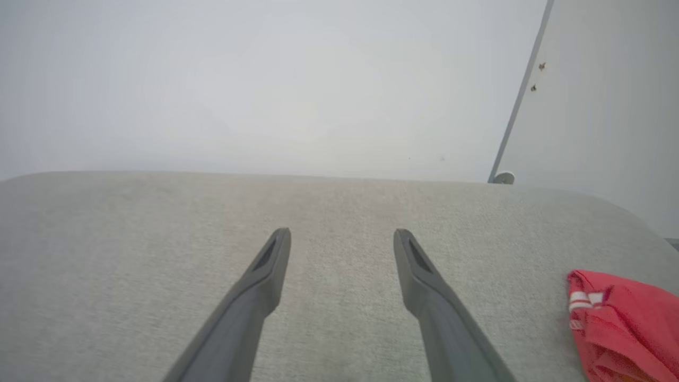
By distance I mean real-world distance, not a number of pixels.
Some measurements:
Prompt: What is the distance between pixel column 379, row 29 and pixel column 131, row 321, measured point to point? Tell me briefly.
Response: That's roughly 49.0 cm.

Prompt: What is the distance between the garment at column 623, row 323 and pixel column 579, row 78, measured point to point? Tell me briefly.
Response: That's roughly 49.7 cm.

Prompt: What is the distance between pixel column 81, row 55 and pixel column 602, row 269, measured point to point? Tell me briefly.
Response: That's roughly 89.3 cm.

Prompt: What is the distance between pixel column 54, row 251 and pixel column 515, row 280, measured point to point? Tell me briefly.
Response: That's roughly 47.2 cm.

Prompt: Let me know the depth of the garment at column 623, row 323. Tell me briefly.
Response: Somewhere near 14.4 cm.

